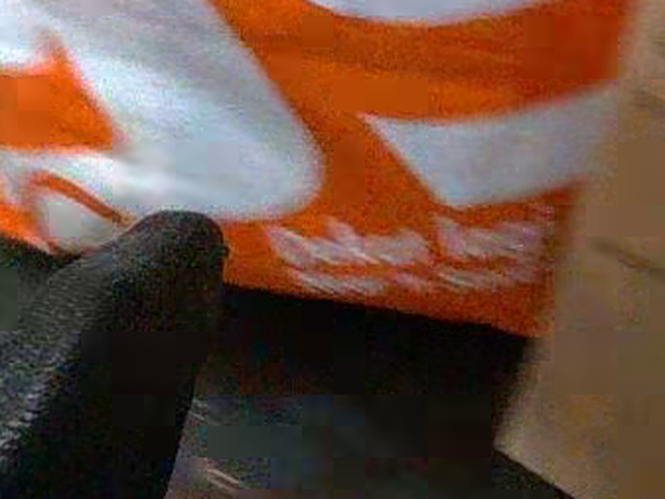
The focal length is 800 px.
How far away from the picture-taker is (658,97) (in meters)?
0.17

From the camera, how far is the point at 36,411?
65 mm

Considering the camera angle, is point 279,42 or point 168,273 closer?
point 168,273

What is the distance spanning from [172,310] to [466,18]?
0.16 m

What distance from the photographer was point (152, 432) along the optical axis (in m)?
0.08

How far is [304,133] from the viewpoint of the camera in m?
0.26

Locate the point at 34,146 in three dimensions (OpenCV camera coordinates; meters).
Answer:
(-0.113, -0.040, 0.316)

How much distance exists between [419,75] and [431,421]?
147mm

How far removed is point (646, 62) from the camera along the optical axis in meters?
0.16

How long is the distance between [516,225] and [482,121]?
46mm

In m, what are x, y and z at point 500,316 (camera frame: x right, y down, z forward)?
(0.065, 0.026, 0.308)

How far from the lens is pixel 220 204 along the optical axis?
29.9 centimetres

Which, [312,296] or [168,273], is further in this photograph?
[312,296]

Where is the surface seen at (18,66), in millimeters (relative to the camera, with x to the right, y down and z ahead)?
(-109, -65, 289)

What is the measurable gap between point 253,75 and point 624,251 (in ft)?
0.41

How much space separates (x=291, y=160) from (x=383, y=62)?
55 millimetres

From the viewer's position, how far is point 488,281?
0.29 metres

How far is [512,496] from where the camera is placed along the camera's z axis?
0.30 metres

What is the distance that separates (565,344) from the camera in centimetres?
24.5

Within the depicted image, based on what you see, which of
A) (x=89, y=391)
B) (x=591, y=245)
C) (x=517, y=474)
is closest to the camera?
(x=89, y=391)

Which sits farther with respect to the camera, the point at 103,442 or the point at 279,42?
the point at 279,42

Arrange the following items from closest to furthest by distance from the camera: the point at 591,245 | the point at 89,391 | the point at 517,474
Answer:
1. the point at 89,391
2. the point at 591,245
3. the point at 517,474

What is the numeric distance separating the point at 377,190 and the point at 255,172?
0.04 m
